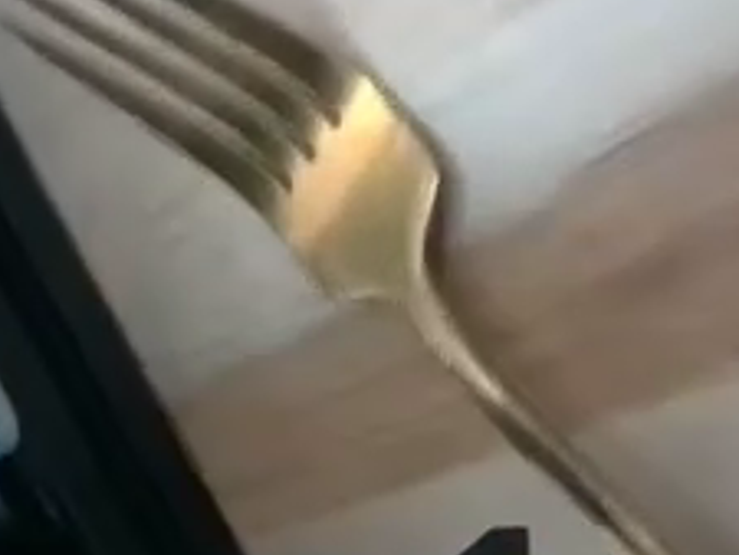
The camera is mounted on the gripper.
How much distance lies between the point at (x=576, y=454) and the point at (x=126, y=313), point to point, in inches? No need to be exact.
3

Is the distance from the camera to the point at (x=126, y=313) greater than the distance to the point at (x=264, y=11)? Write 1 for yes and 0 for no.
1

Checking: how far is the fork at (x=366, y=284) from my camera right now, in inches? No need to be exact.
5

what's the real distance the point at (x=461, y=356) to the point at (x=422, y=507)
Give it in inches. No need to be exact.
1

Checking: how far is the fork at (x=366, y=284) from the point at (x=73, y=336), in inches? No need to be exact.
2

At what distance from the camera does the point at (x=576, y=454) appear, in inches? No need to be exact.
5

